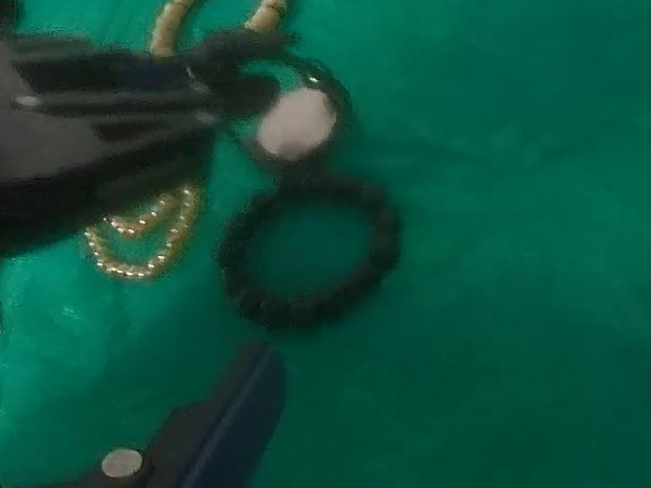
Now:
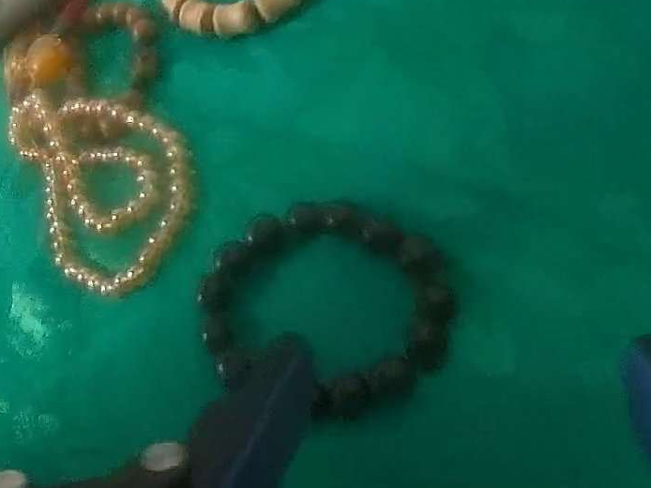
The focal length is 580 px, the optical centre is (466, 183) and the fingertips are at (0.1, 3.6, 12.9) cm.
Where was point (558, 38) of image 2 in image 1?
[452, 32]
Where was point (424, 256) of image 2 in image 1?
[376, 196]
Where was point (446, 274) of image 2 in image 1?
[392, 203]
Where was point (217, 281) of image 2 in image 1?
[229, 246]
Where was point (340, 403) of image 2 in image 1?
[327, 308]
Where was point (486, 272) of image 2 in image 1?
[420, 196]
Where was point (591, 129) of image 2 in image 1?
[481, 89]
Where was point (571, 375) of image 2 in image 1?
[488, 254]
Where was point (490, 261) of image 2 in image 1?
[421, 189]
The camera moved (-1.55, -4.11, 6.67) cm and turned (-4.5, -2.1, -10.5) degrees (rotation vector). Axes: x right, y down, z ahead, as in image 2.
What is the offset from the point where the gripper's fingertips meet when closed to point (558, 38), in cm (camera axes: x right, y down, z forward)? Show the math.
Match in image 1: (452, 32)
Lens distortion: small
Without the rotation = (452, 32) rotated by (4.5, 2.1, 10.5) degrees = (506, -16)
Parallax in y = -16 - 38 = -54 px
Pixels from centre = -16 - 183 = -199 px
Depth = (focal length · move down - pixels from centre · move ahead) / parallax = (580 · (-4.11) - (-199) · 6.67) / (-54) = (-2383.8 - (-1327.33)) / (-54) = -1056.47 / (-54) = 19.6 cm
Right of the camera ≈ 3.2 cm
Down from the camera ≈ -5.1 cm
From the fingertips = (right, down, depth) - fingertips = (3.2, -5.1, 19.6) - (0.1, 3.6, 12.9) = (3.1, -8.7, 6.7) cm
Would the fingertips close on that exact spot? no
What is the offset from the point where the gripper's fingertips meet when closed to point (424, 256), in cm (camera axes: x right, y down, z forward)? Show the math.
Match in image 1: (376, 196)
Lens distortion: small
Without the rotation = (376, 196) rotated by (4.5, 2.1, 10.5) degrees = (401, 136)
Parallax in y = 136 - 256 = -120 px
Pixels from centre = 136 - 183 = -47 px
Depth = (focal length · move down - pixels from centre · move ahead) / parallax = (580 · (-4.11) - (-47) · 6.67) / (-120) = (-2383.8 - (-313.49)) / (-120) = -2070.31 / (-120) = 17.3 cm
Right of the camera = (x - centre x) · depth / focal length = (424 - 466) · 17.3 / 580 = -1.3 cm
Down from the camera = (y - centre y) · depth / focal length = (256 - 183) · 17.3 / 580 = 2.2 cm
From the fingertips = (right, down, depth) - fingertips = (-1.3, 2.2, 17.3) - (0.1, 3.6, 12.9) = (-1.4, -1.4, 4.4) cm
Would the fingertips close on that exact spot? no
